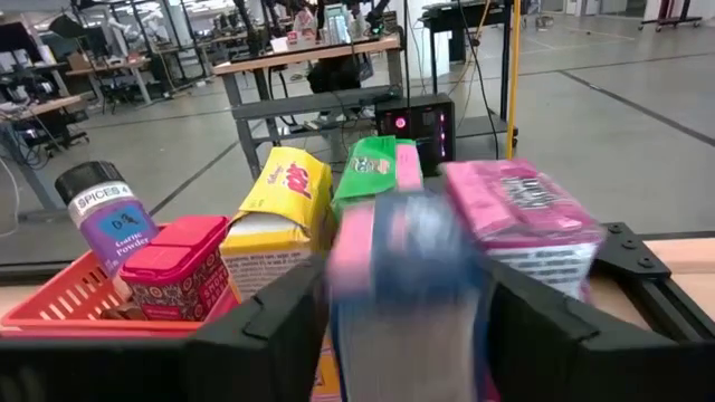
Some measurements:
Question: If the gripper's shell got scuffed by the magenta-lidded jar, which side, right or left in the camera's view, would the scuff most likely be on?
Answer: left

Question: If the camera turned away from the spice bottle located at (104,219) by mistake, from which edge of the view would the spice bottle located at (104,219) leave, right or left?
Answer: left

